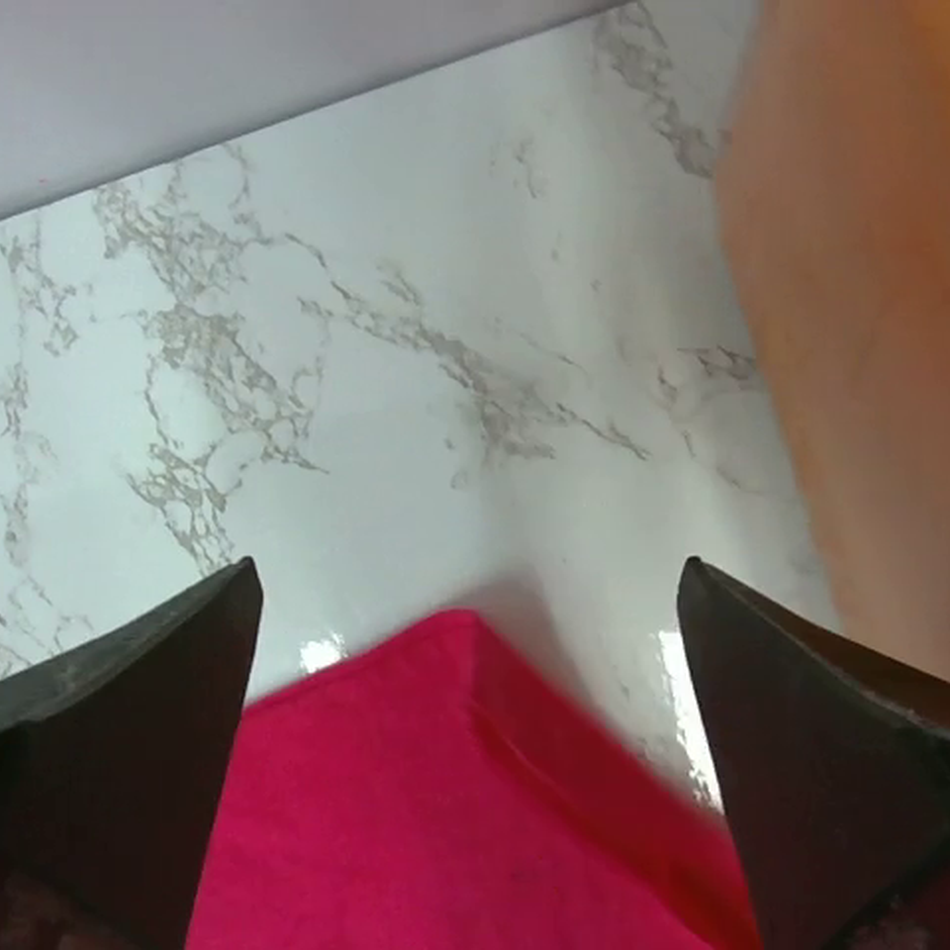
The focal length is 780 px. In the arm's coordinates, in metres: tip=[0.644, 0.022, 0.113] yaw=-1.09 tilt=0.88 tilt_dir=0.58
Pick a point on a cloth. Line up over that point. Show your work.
Cloth: pixel (424, 800)
Where the gripper would land: (504, 545)
Gap right in the image ≈ -0.027 m
Gap up in the image ≈ -0.082 m
Image right, in the arm's axes = (cos(yaw), sin(yaw)) = (cos(-1.09), sin(-1.09)) = (0.462, -0.887)
Image up, in the arm's axes = (-sin(yaw), cos(yaw)) = (0.887, 0.462)
Move = gap right × image right + gap up × image up = -0.027 × (0.462, -0.887) + (-0.082) × (0.887, 0.462) = (-0.085, -0.014) m
Target = tip + move = (0.644, 0.022) + (-0.085, -0.014) = (0.559, 0.008) m
Distance to move = √((-0.085)² + (-0.014)²) = 0.086 m
Already lined up (within 0.02 m)? 0.086 ≥ 0.02, so no
